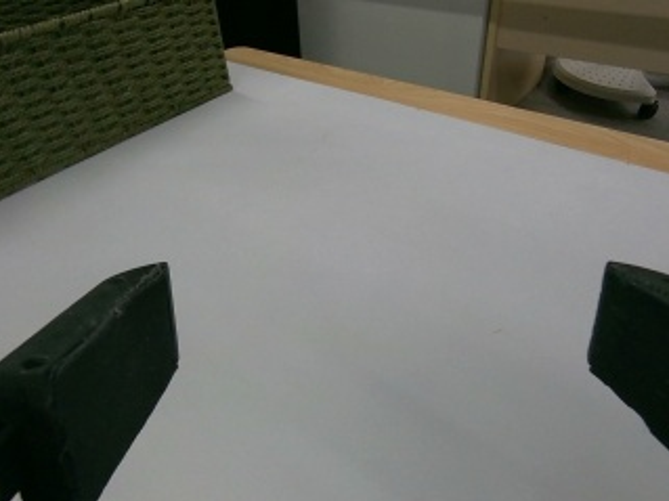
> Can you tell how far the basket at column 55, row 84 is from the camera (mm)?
403 millimeters
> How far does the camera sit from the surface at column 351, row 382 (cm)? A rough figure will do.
24 centimeters
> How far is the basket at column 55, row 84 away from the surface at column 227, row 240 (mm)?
226 millimeters
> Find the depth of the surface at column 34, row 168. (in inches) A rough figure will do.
16 inches
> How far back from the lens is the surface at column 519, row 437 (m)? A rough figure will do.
0.21 meters
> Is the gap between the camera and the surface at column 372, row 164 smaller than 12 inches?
no
